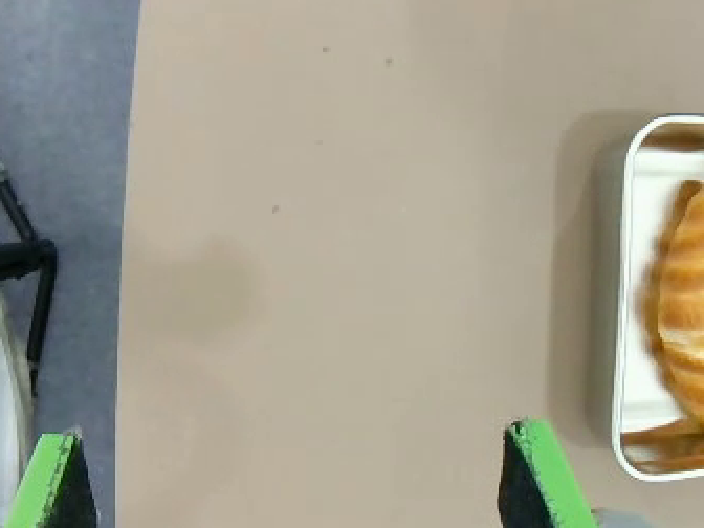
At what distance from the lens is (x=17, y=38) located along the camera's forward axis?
49.95 inches

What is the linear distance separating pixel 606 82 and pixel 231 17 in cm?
21.0

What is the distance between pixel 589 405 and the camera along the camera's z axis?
417 millimetres

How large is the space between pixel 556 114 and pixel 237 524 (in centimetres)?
28.3

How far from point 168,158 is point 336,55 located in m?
0.102

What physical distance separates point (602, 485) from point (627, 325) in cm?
10.0

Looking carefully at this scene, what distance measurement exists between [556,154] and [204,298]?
0.204 meters

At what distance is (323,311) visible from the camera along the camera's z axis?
39.2cm

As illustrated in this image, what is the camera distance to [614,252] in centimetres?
40.9

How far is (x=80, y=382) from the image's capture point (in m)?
1.318

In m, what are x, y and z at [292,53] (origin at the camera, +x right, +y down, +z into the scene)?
(-0.030, -0.109, 0.382)

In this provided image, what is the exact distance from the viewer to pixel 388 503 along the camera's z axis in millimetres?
404

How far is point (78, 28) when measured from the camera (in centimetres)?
128.3

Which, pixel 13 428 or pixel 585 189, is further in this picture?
pixel 13 428

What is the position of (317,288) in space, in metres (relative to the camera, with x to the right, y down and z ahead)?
(-0.018, 0.012, 0.391)

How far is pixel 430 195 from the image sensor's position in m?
0.396

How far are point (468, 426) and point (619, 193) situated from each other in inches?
5.97

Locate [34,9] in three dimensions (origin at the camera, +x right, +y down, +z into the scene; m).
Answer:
(-0.586, -0.471, 1.269)

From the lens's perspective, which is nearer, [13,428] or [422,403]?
[422,403]

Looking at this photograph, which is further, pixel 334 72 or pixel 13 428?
pixel 13 428

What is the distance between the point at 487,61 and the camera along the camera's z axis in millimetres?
396
